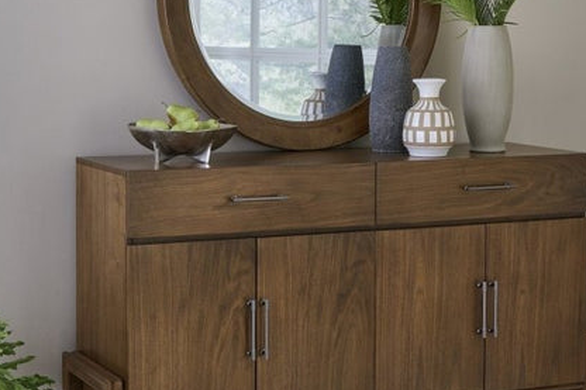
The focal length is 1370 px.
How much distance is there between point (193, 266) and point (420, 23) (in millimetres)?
1197

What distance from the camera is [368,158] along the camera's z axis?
3.91 metres

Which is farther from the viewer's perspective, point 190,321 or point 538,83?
point 538,83

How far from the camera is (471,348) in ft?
13.0

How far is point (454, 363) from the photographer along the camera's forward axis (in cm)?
393

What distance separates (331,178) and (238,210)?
28 centimetres

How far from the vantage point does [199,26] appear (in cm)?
398

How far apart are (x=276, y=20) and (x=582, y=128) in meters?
1.21

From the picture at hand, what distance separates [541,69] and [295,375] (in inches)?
58.4

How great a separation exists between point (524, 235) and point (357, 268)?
1.81 ft

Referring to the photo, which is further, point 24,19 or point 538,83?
point 538,83

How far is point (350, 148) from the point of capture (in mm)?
4237

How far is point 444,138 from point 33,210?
1183 mm

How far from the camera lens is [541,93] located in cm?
457

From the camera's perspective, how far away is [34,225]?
387 centimetres

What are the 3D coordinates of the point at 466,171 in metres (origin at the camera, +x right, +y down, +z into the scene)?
(0.49, -0.07, 3.88)

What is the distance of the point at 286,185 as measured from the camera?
3.65 metres

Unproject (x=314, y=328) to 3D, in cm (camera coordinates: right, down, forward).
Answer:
(6, 36, 372)

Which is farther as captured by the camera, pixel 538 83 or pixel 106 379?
pixel 538 83

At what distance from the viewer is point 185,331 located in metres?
3.58

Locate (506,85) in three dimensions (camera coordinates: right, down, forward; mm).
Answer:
(633, -326, 4065)
